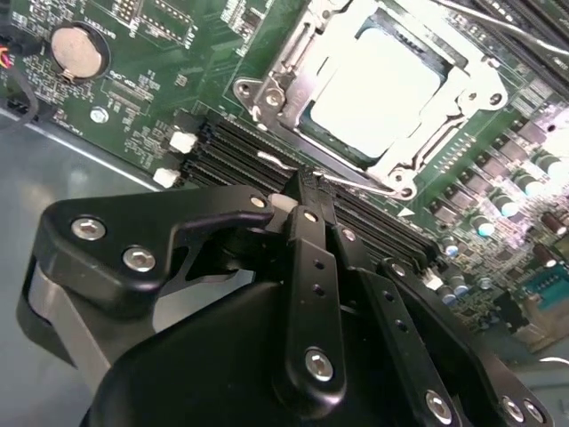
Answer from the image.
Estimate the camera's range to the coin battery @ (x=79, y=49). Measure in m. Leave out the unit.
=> 0.142
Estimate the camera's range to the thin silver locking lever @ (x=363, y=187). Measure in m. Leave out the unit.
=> 0.178
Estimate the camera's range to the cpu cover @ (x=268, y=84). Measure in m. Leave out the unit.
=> 0.149
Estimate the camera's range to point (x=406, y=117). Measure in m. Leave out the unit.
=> 0.151
